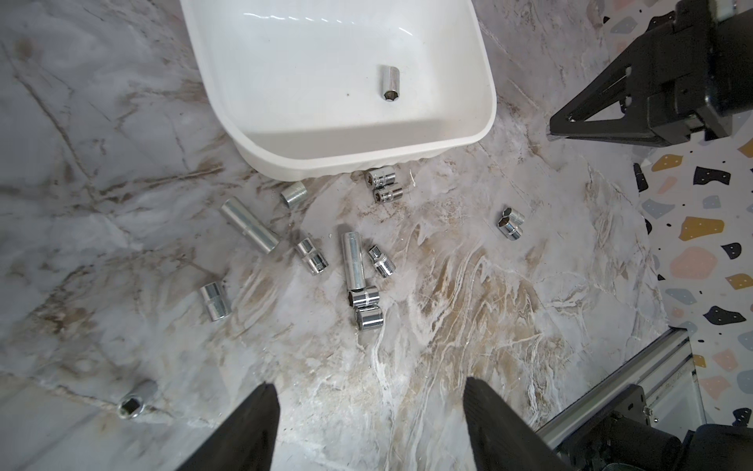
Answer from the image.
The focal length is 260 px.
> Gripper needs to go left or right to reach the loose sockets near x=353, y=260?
Left
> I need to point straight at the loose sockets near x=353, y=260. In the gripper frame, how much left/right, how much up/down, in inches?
0.6 inches to the left, 1.1 inches down
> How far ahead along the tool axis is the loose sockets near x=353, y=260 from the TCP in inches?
5.5 inches
